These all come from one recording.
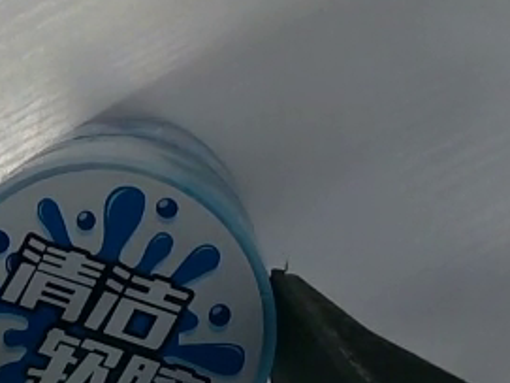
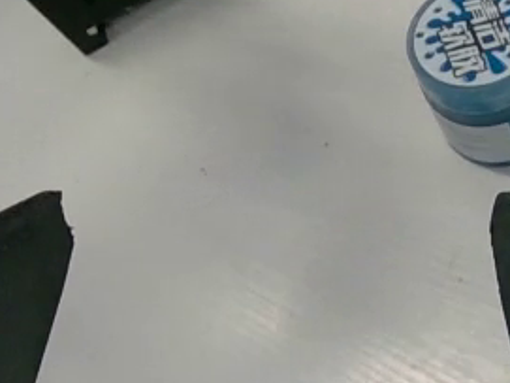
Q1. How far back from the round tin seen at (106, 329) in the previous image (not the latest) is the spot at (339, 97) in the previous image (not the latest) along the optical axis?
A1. About 6.9 cm further away.

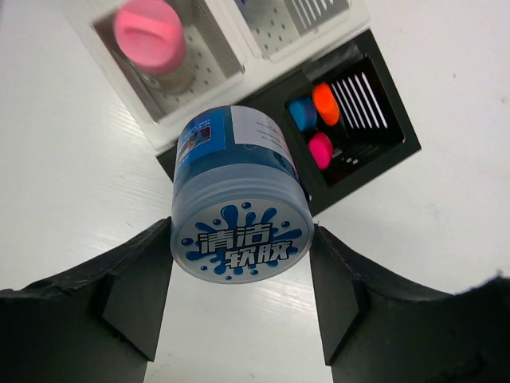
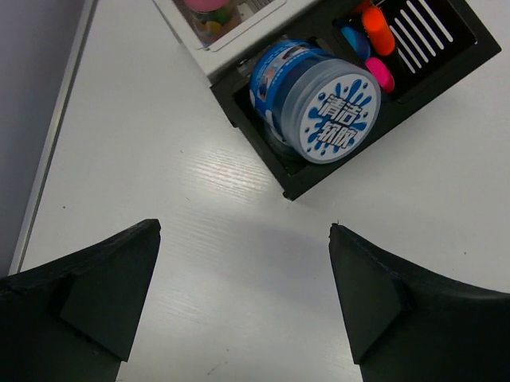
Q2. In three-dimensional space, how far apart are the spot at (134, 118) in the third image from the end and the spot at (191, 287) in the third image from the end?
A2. ~13.4 cm

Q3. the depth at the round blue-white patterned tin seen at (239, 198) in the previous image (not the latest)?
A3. That's 11.6 cm.

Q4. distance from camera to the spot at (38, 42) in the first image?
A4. It's 19.2 cm away.

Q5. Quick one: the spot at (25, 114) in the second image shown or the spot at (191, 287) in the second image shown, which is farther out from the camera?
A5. The spot at (25, 114) in the second image shown, by depth.

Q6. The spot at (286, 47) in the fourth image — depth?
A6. Depth: 21.0 cm.

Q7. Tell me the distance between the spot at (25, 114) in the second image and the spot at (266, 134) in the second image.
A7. Around 20.4 cm, point to point.

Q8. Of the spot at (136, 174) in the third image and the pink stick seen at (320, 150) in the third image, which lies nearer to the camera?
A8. The pink stick seen at (320, 150) in the third image is in front.

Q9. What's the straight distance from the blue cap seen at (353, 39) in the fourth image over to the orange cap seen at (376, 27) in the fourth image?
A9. Roughly 1.9 cm in a straight line.

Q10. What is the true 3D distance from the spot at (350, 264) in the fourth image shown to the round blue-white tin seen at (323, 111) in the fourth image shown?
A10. Roughly 10.3 cm.

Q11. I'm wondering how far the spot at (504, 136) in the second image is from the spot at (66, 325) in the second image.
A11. Approximately 26.2 cm.

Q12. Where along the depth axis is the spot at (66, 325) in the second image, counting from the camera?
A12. Roughly 43.3 cm.

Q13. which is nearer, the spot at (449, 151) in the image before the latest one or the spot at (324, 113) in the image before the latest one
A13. That's the spot at (324, 113) in the image before the latest one.

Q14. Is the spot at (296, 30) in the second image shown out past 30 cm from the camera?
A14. Yes

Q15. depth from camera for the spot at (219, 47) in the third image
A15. 25.7 cm, roughly.

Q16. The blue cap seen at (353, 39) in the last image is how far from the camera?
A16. About 24.3 cm.

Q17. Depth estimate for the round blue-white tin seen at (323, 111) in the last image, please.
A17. About 18.5 cm from the camera.

